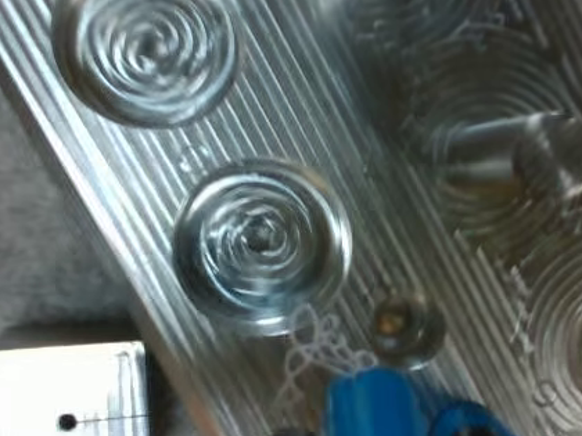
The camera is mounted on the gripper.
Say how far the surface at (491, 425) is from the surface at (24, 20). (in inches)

Around 5.4 in.

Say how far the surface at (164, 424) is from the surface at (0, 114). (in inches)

Around 3.9 in.

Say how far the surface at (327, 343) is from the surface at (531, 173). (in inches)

Around 2.6 in.

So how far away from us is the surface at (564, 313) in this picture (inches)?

That's 7.9 in.

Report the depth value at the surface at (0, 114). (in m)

I'd say 0.240 m.

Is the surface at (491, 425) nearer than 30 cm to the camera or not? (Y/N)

Y

